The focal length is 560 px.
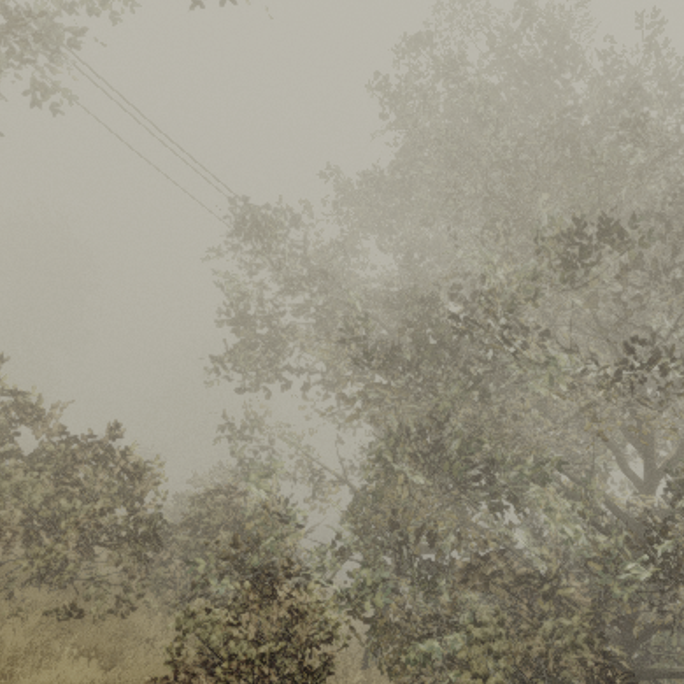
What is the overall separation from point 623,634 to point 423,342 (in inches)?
224

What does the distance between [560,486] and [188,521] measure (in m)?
7.47

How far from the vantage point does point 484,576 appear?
847 cm

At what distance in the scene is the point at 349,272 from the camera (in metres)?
18.3

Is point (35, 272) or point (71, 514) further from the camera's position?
point (35, 272)

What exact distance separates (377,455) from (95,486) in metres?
4.75

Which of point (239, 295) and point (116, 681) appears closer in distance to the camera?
point (116, 681)

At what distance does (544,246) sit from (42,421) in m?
8.73

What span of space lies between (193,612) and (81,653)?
7.09 feet

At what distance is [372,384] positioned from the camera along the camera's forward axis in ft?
36.3

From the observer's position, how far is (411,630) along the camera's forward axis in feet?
28.4

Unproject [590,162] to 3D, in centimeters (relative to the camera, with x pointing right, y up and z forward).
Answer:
(411, 296, 882)

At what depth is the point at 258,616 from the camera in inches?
283

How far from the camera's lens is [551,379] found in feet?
22.4

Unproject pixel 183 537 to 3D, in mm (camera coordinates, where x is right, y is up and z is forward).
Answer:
(-3126, -3923, 11738)

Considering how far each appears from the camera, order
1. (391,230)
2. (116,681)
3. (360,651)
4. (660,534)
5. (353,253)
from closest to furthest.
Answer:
(660,534), (116,681), (360,651), (391,230), (353,253)

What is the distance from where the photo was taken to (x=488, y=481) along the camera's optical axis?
8.19 metres

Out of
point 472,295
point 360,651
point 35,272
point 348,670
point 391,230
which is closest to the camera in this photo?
point 472,295

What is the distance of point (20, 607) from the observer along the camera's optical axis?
27.2 ft

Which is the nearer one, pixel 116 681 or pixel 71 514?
pixel 116 681

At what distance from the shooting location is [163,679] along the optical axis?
6.51 m

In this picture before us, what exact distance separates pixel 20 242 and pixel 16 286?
489 cm
